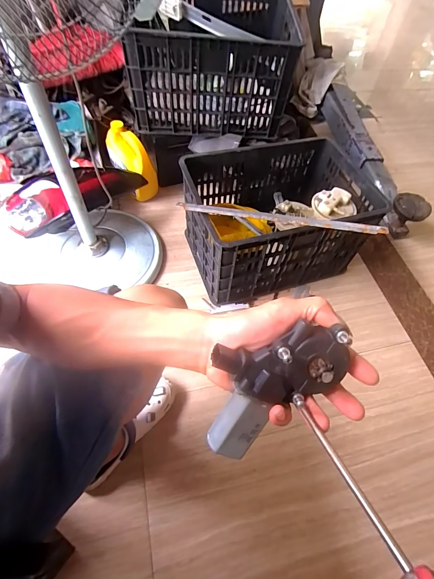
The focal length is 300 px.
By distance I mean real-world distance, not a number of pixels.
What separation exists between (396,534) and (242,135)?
112.7 centimetres

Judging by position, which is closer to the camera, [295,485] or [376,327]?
[295,485]

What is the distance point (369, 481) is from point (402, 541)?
0.113 meters

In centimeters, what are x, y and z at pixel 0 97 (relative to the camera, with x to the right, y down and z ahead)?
(-66.8, -59.4, 96.6)

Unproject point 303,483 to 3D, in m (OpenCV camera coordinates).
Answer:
(0.196, 0.435, 0.662)

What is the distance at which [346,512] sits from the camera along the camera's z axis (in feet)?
2.093

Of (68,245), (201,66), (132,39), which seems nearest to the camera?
(132,39)

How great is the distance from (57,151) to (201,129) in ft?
1.612

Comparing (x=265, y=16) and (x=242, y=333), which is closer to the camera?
(x=242, y=333)

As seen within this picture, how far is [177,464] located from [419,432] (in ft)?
1.946

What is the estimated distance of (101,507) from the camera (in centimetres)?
61.8

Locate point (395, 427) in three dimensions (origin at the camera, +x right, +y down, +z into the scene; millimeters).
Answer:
(446, 345, 729)

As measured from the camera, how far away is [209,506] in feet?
2.059

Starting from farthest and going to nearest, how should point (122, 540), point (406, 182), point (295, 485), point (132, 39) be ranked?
point (406, 182) > point (132, 39) > point (295, 485) > point (122, 540)

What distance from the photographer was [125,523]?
608 mm

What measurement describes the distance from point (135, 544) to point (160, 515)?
0.210 feet

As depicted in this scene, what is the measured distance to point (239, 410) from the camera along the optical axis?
246 mm

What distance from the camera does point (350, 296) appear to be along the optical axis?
36.68 inches

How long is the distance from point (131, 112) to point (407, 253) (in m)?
1.194

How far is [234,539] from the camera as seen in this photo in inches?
23.65

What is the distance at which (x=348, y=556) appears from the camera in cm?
59.5

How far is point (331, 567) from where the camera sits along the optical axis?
0.589 meters

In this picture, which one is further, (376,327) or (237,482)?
(376,327)
